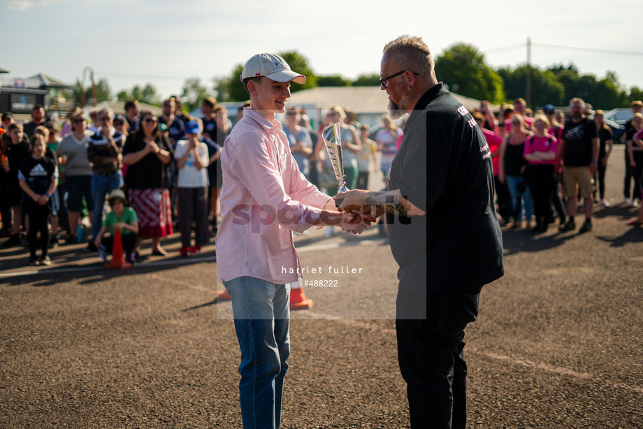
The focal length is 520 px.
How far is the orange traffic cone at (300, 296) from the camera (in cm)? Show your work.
Endpoints: (300, 277), (300, 309)
Actual size: about 38.8 cm
Size in pixels = 309 - 277 = 32 px
Distance from the camera = focal length * actual size / size in pixels = 520 * 38.8 / 32 = 630.5 cm
